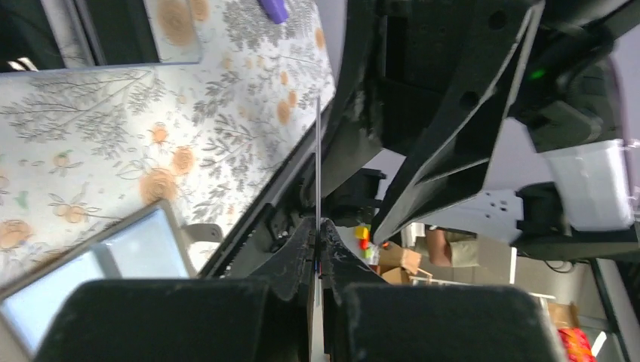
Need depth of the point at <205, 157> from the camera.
I'd estimate 37.2cm.
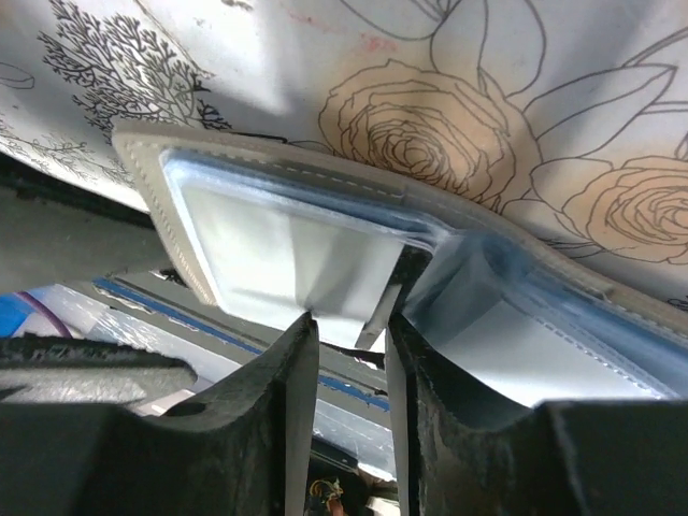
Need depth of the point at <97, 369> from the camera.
I'd estimate 10.6cm.
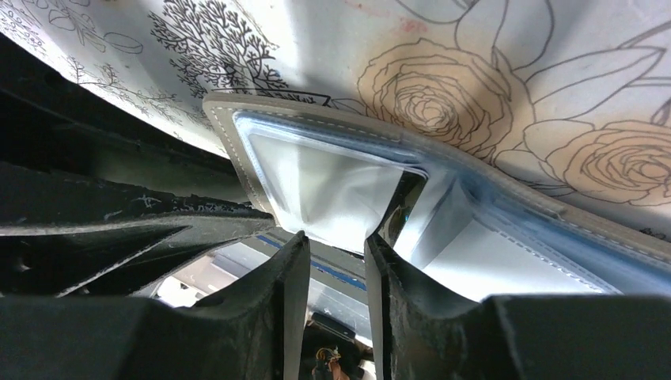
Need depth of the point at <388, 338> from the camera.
I'd estimate 8.1cm.
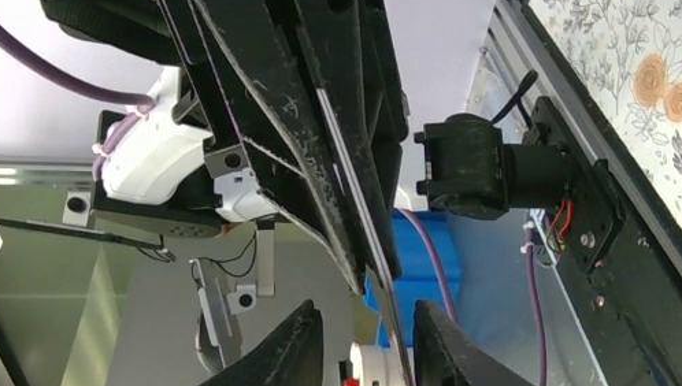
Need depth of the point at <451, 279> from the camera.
I'd estimate 87.4cm.
